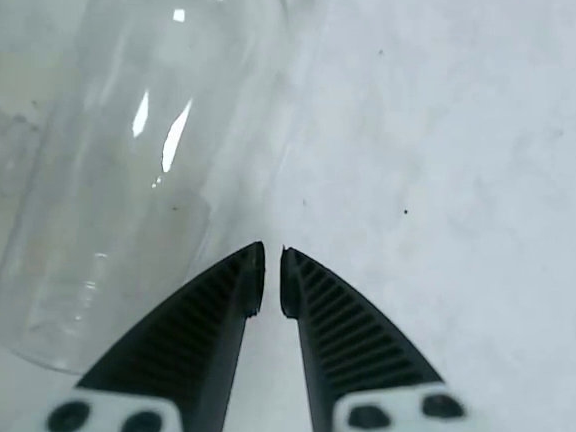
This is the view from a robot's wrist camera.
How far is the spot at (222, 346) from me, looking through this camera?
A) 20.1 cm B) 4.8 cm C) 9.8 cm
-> C
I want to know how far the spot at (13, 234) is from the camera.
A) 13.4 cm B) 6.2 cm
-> A
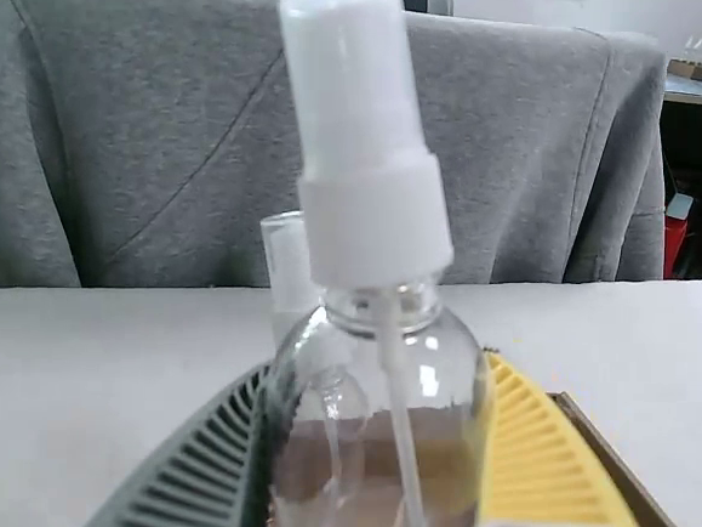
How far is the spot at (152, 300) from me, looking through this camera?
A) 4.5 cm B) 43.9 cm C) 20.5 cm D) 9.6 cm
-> B
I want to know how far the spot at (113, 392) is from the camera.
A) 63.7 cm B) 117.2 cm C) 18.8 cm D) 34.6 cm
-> D
